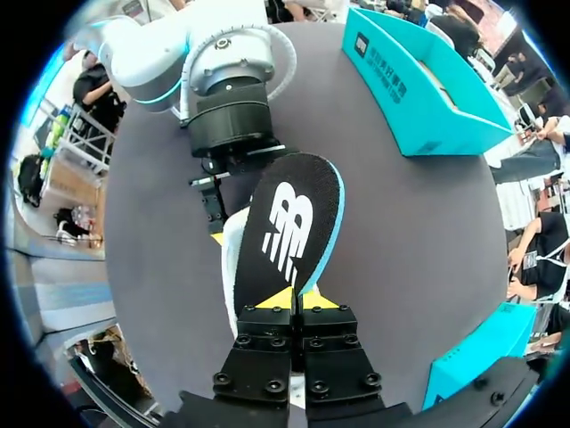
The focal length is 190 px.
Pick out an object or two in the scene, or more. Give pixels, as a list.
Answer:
- insole [289,227]

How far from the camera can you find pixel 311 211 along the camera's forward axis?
4.32 inches

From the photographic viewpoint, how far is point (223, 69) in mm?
129

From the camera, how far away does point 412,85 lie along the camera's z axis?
0.18m

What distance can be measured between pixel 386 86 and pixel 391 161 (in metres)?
0.14

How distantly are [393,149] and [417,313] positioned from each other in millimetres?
284

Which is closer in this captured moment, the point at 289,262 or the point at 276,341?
the point at 276,341

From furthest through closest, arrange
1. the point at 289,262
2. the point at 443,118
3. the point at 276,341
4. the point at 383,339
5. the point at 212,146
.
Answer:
the point at 383,339, the point at 443,118, the point at 212,146, the point at 289,262, the point at 276,341

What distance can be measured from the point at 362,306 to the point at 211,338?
23.8 centimetres

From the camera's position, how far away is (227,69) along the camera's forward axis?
0.425 feet

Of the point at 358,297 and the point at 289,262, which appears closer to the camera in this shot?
the point at 289,262

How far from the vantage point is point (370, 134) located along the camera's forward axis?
285 mm

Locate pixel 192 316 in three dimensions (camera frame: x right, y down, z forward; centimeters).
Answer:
(-16.6, 15.4, 23.4)

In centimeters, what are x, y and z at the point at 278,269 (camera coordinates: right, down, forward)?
(-1.2, 3.2, 11.5)

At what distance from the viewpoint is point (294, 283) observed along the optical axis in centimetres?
10.7

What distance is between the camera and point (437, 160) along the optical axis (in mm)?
282

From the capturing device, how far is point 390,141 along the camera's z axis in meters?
0.28

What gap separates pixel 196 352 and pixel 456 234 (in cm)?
51.0
